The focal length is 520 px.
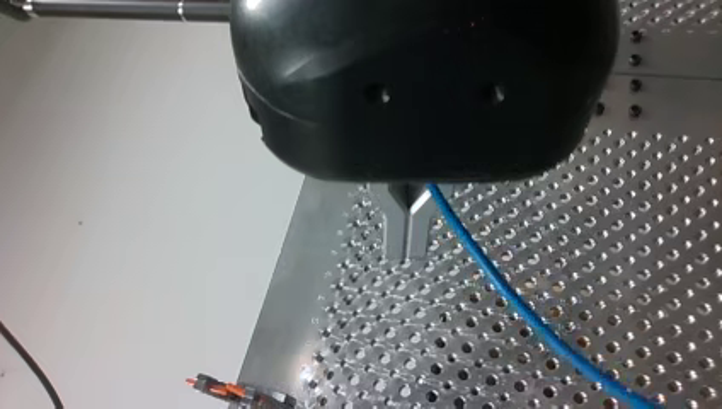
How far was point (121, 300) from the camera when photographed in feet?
1.537

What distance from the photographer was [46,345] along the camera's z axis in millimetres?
461

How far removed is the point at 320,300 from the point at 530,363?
0.169m

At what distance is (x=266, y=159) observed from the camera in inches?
20.50

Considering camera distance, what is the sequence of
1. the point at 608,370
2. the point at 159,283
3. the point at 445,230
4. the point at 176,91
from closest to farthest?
the point at 608,370, the point at 445,230, the point at 159,283, the point at 176,91

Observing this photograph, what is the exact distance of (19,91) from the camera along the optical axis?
0.649 metres

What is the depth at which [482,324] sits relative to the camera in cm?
39.6

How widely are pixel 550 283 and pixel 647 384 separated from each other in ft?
0.304

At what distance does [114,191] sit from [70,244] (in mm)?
67

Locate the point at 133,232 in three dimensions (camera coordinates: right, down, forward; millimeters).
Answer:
(-226, 12, 504)

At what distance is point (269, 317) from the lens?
1.407ft

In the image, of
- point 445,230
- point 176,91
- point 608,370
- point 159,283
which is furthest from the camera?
point 176,91

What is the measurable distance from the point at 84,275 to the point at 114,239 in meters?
0.042

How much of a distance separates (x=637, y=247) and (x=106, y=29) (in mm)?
665

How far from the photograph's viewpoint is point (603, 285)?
394 millimetres

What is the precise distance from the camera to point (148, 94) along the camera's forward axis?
60.5 cm

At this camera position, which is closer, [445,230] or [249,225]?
[445,230]

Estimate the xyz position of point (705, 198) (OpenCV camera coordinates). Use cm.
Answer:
(26.9, -1.8, 41.1)

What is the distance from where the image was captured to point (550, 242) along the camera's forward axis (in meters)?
0.417

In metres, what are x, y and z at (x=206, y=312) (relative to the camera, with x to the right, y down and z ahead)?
(-0.138, 0.079, 0.447)

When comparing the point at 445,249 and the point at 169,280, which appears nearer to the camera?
the point at 445,249

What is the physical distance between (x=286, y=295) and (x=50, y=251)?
0.261 metres

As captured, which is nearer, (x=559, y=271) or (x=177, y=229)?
(x=559, y=271)
